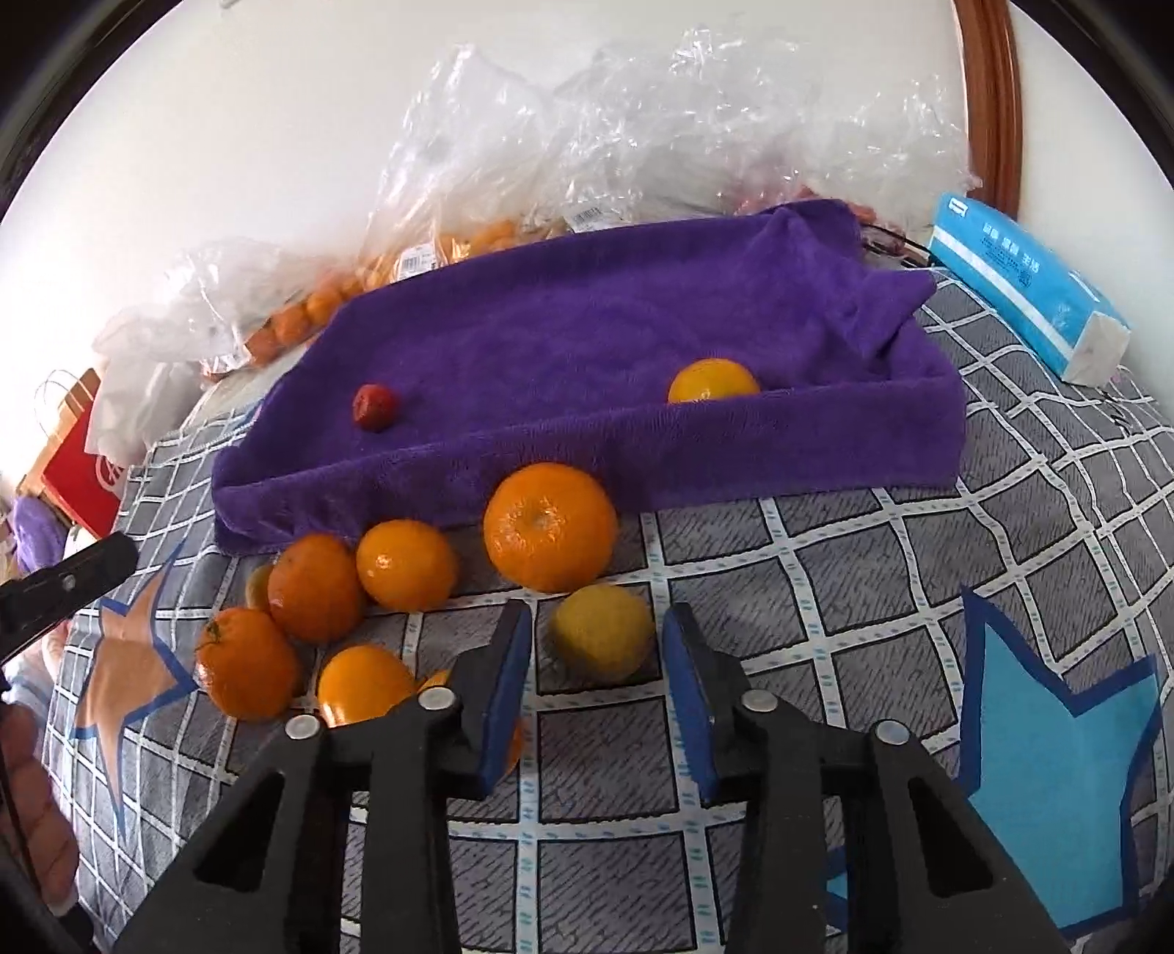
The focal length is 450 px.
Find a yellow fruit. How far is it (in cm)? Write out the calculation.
Pixel: (602, 637)
Endpoints: (562, 661), (648, 607)
Span in the image = sqrt((648 - 562)^2 + (661 - 607)^2) = 102 px
Physical span ≈ 2.7 cm
Distance = focal length * physical span / span in the image = 450 * 2.7 / 102 = 11.9 cm
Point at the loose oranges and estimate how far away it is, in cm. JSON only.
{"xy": [551, 525], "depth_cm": 12.6}
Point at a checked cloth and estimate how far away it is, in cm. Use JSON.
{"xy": [844, 580], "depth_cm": 12.2}
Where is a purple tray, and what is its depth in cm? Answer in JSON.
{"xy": [661, 456], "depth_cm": 14.1}
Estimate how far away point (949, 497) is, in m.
0.131
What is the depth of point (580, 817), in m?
0.095
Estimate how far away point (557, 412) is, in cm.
19.6
